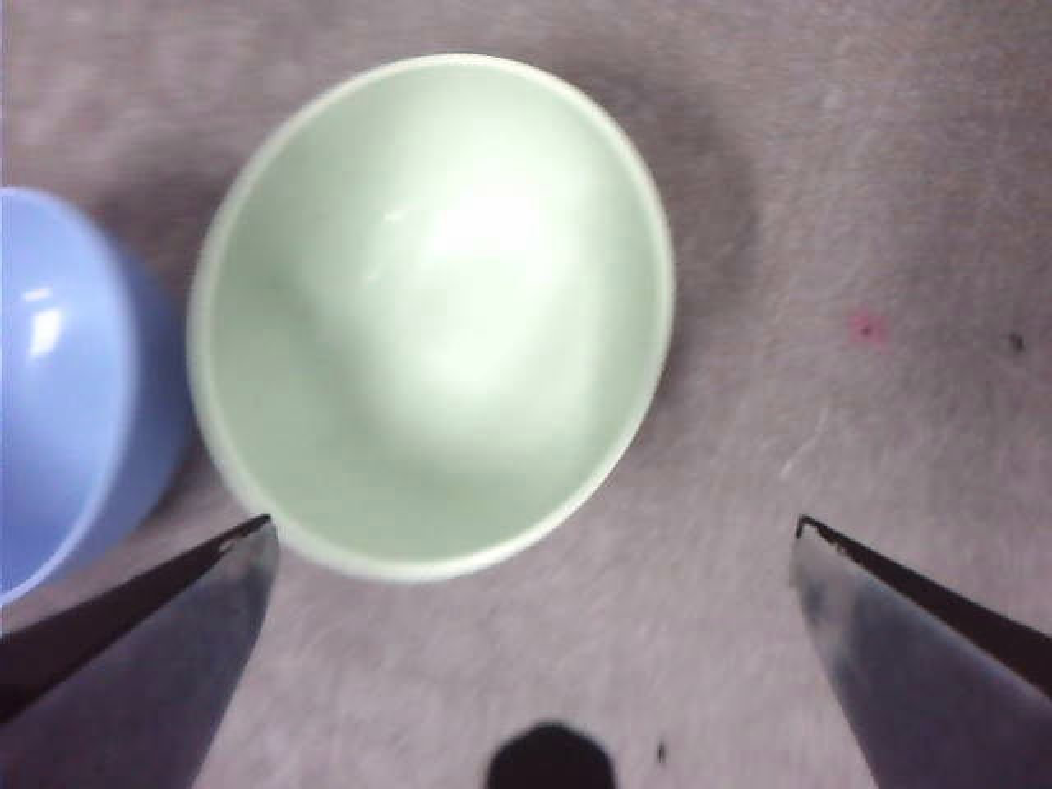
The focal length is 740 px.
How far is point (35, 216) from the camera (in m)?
0.249
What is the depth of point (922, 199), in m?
0.212
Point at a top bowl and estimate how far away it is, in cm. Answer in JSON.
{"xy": [433, 299], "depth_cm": 24.8}
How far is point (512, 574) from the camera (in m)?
0.237
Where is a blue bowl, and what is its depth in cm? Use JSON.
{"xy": [96, 398], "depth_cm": 29.2}
